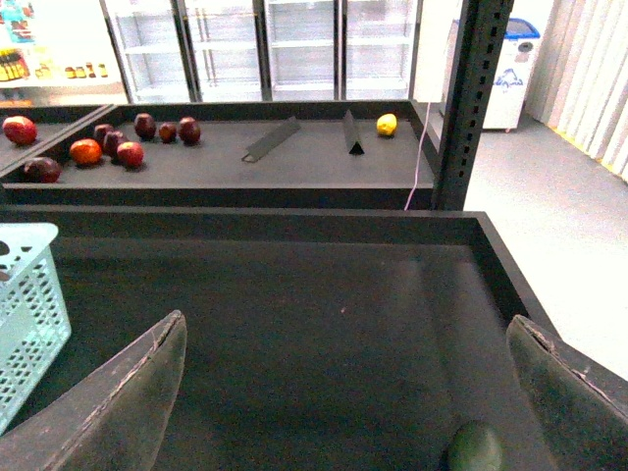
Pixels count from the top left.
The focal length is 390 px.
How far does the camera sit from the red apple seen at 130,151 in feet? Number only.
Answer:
3.9
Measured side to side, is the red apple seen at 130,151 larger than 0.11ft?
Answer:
Yep
